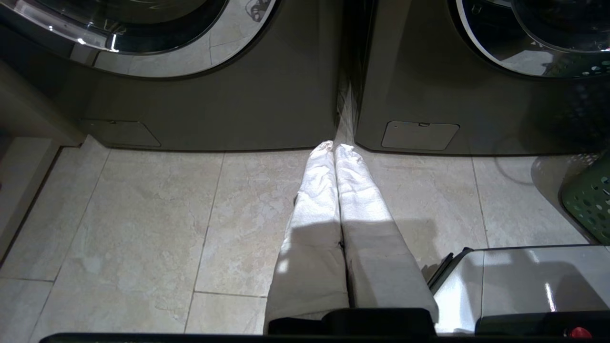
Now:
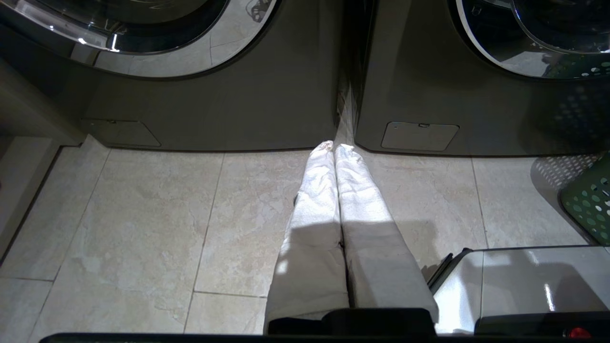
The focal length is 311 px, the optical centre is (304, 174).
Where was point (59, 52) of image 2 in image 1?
[58, 52]
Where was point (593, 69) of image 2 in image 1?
[593, 68]
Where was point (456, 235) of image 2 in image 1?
[457, 234]
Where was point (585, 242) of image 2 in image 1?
[585, 241]
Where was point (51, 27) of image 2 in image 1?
[50, 28]
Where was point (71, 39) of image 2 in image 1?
[70, 40]
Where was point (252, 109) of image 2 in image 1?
[252, 109]
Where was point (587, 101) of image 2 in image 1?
[588, 100]
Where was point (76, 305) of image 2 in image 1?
[76, 305]
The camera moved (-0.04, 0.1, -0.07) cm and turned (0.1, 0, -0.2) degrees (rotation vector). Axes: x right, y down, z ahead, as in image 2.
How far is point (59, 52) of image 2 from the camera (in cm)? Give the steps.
Match in image 1: (58, 52)
Lens distortion: small
Without the rotation = (58, 52) rotated by (-0.1, 0, 0.2) degrees = (59, 52)
Disparity in x = 59 − 59 = 0 px, too small to triangulate
Depth by eye ≈ 55.2 cm
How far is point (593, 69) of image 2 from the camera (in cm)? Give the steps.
Match in image 1: (593, 68)
Lens distortion: small
Without the rotation = (593, 68) rotated by (-0.1, 0, 0.2) degrees = (593, 70)
Disparity in y = 70 − 69 = 1 px, too small to triangulate
Depth by eye ≈ 53.4 cm
